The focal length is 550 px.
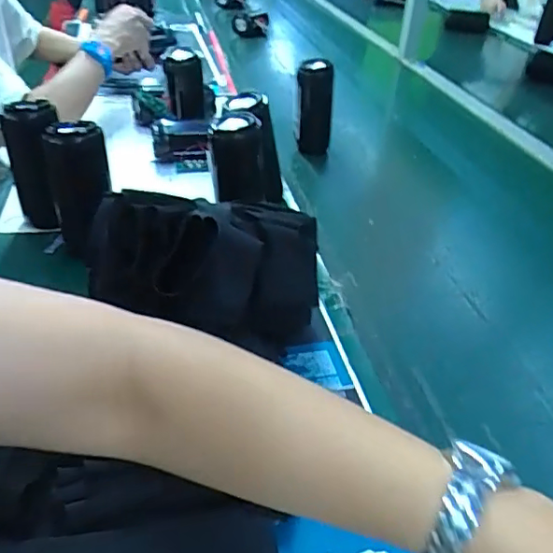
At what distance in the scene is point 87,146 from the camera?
55.2cm

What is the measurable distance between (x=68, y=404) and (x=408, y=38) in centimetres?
136.1

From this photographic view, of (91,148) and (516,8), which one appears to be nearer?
(91,148)

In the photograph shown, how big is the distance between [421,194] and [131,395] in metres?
0.789

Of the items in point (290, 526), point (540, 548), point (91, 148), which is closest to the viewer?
point (540, 548)

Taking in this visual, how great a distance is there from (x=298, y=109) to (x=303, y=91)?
29mm

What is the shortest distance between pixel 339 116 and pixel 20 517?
2.500 feet

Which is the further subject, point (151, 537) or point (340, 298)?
point (340, 298)

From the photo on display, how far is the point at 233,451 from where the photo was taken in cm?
26.6

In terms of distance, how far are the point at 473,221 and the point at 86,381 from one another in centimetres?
82.2

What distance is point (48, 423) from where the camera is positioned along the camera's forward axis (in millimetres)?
251

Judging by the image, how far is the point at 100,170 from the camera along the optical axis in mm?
567

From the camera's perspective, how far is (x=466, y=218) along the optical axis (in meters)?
0.952

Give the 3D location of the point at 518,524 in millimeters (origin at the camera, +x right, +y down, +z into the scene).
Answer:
(96, 98, 217)

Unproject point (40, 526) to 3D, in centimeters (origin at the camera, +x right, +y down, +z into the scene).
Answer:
(-14.6, 15.4, 33.9)

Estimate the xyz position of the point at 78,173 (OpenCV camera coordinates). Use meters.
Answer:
(-0.207, -0.108, 0.576)

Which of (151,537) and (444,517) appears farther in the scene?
(151,537)

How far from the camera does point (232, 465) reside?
0.270 metres

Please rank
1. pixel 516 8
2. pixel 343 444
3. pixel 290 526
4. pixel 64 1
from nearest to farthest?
pixel 343 444
pixel 290 526
pixel 516 8
pixel 64 1

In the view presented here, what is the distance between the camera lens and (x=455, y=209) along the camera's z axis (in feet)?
3.131

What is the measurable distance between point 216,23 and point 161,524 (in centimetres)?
167.1

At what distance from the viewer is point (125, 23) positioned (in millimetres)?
908

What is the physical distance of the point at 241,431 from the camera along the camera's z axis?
0.857ft
